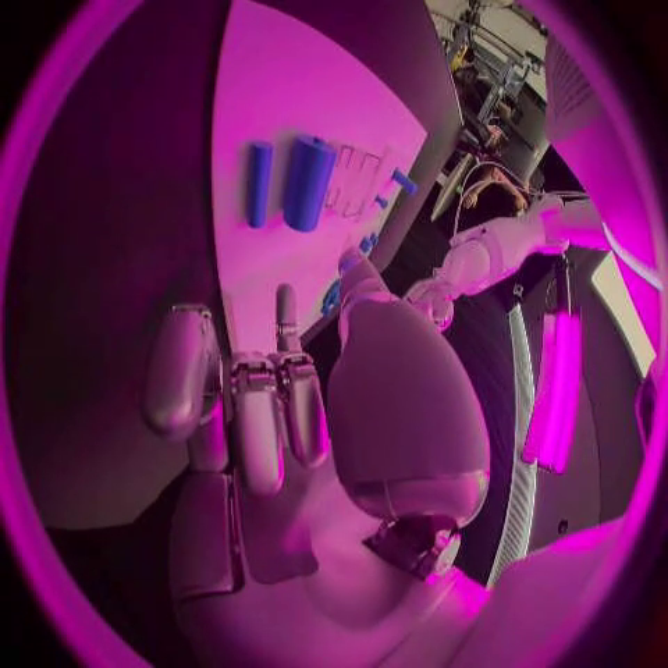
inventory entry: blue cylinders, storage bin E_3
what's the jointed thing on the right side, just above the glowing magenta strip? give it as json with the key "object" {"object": "robot arm"}
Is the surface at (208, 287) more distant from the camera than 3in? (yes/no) yes
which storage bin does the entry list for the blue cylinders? the entry lists storage bin E_3.
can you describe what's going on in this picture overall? it's a round fisheye view washed in magenta light, with a robot hand and its jointed fingers in the foreground. past the fingers there's a pale board with blue parts on it, including a couple of cylinders. another robot arm and some cluttered equipment show up toward the right and top right.
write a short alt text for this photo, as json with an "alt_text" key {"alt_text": "fisheye view of a robotic hand near a board with blue parts, under magenta light"}
